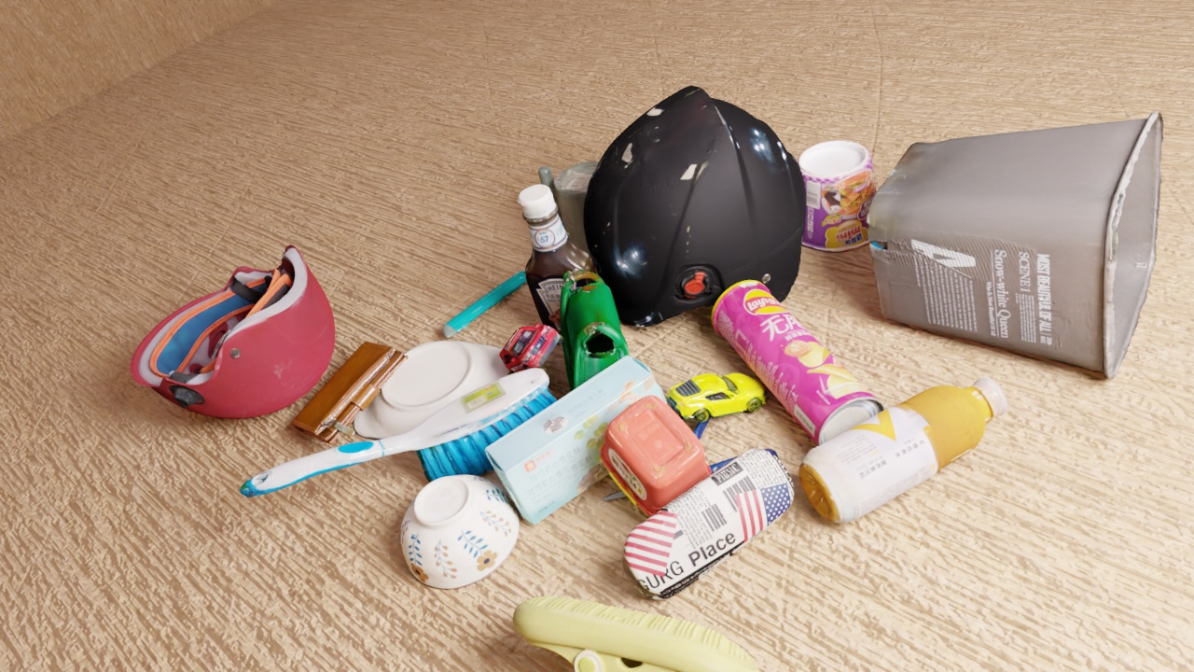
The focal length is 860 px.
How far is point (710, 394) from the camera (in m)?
0.83
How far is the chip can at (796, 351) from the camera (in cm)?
84.5
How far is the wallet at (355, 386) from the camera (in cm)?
97.1
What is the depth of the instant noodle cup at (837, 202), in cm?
102.7
